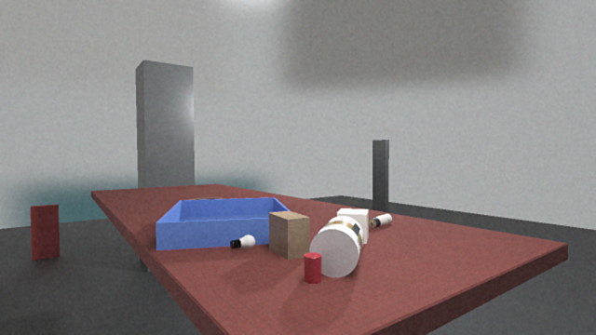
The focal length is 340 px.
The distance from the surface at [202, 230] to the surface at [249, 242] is 8 centimetres.
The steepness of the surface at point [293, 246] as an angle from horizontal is 90 degrees.
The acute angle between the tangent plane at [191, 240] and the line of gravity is 0 degrees.
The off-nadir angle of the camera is 88 degrees.
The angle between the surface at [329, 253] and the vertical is 0 degrees.
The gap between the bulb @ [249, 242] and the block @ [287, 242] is 2 centimetres.
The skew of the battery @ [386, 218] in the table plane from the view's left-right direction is 48 degrees.
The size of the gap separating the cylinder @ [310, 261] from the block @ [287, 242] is 8 centimetres.
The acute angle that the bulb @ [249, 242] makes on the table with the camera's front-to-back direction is 57 degrees.
